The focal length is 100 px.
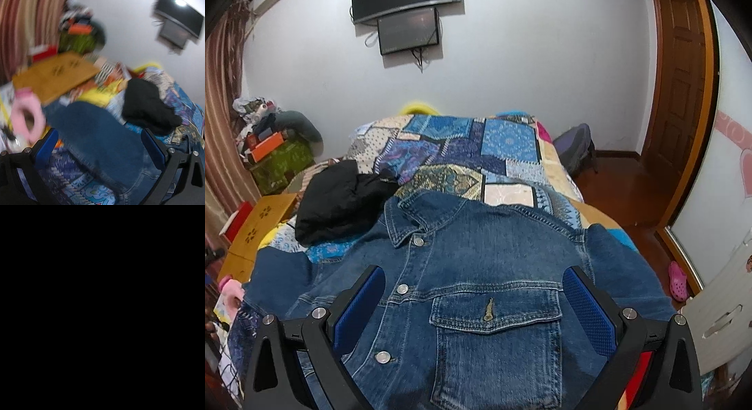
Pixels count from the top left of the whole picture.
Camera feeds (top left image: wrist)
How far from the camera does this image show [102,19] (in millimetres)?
1133

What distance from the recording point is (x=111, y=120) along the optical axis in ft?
0.91

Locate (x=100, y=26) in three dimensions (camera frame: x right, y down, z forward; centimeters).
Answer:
(-2.0, -102.0, 105.3)

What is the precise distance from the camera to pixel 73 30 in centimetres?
92.0

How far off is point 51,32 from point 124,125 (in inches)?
57.20

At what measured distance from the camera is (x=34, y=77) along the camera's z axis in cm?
41.4

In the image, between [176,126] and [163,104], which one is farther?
[163,104]

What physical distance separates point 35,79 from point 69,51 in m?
0.99

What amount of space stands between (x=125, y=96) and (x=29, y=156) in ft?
1.25

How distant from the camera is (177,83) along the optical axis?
45.47 inches

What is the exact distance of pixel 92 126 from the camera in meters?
0.25

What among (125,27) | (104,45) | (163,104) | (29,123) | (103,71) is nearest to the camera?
(29,123)

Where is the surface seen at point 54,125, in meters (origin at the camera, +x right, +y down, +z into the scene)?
(-0.137, 0.066, 0.254)

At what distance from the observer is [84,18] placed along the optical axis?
35.17 inches

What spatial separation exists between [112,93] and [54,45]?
4.363 ft

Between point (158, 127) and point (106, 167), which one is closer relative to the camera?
point (106, 167)

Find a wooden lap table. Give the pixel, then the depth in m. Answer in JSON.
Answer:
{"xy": [54, 76], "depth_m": 0.454}

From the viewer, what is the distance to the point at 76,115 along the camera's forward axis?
271 mm
